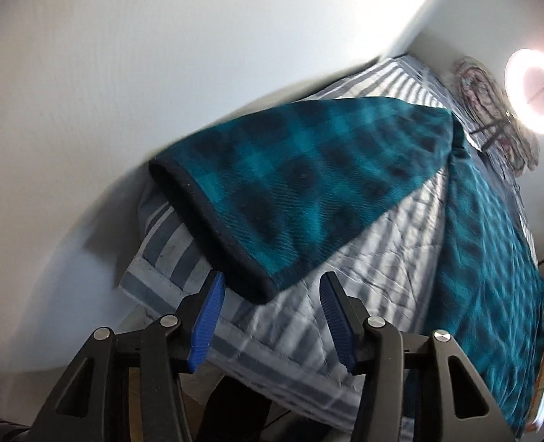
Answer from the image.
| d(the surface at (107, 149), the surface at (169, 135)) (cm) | 5.3 |
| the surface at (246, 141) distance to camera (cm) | 17.7 |
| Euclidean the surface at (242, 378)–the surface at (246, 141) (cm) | 17.3 |
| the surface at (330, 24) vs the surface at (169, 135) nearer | surface at (169, 135) |
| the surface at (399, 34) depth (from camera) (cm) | 49.5 |
